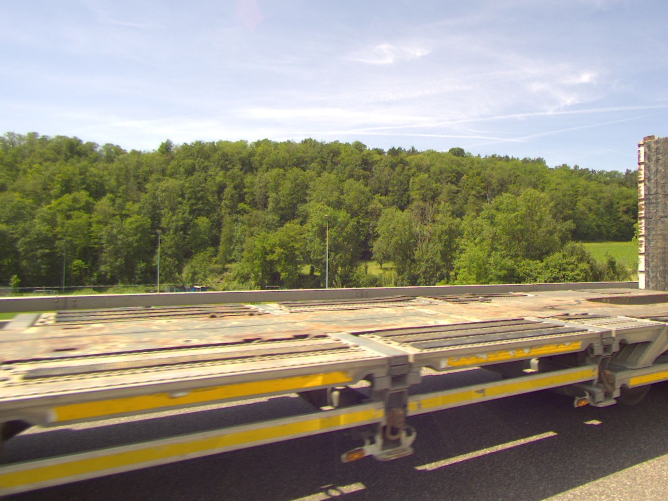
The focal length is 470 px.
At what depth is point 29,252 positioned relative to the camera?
1.87 meters

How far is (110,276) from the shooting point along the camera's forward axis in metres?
2.11

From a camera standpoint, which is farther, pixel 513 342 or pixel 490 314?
pixel 490 314

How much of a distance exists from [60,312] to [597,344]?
351cm

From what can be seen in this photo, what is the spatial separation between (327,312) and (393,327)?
0.85m

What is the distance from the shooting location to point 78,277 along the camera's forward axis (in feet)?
6.74

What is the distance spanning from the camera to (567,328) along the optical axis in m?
3.26

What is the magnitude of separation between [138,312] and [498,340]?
202 centimetres

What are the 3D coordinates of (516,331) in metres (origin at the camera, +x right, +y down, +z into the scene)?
(1.24, 0.53, 3.08)

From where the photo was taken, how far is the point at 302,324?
11.2 ft

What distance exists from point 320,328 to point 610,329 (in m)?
2.18

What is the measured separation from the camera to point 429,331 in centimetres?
321

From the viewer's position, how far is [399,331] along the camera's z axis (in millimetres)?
3245

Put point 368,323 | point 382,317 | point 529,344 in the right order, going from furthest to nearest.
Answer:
1. point 382,317
2. point 368,323
3. point 529,344

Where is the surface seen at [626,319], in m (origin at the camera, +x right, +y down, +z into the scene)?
(2.29, 0.52, 3.49)

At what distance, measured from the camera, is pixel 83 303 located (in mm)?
2065

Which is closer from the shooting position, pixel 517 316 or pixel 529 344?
pixel 529 344

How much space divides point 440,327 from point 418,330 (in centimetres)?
23

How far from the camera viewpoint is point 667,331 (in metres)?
3.72

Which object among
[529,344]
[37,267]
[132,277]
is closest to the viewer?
[37,267]

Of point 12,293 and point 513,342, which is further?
point 513,342

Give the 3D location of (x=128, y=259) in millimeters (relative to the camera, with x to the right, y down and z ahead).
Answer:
(-998, 44, 2363)

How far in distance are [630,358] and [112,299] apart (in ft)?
12.0
